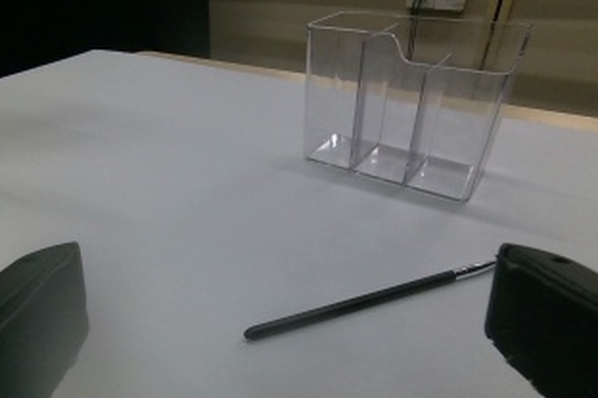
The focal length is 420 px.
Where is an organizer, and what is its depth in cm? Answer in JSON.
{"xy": [411, 75], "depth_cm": 25.3}
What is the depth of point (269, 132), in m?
0.38
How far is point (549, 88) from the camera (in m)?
1.25
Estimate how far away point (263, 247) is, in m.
0.25
